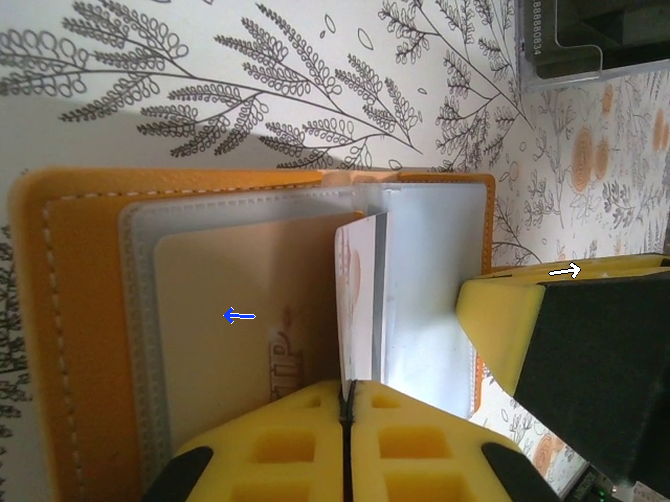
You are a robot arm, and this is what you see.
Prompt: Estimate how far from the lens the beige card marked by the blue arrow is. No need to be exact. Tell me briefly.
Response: Somewhere near 8 cm.

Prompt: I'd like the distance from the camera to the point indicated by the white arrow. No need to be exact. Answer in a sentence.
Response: Its depth is about 14 cm.

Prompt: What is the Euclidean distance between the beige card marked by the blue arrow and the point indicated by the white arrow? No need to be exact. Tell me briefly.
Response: Around 12 cm, point to point.

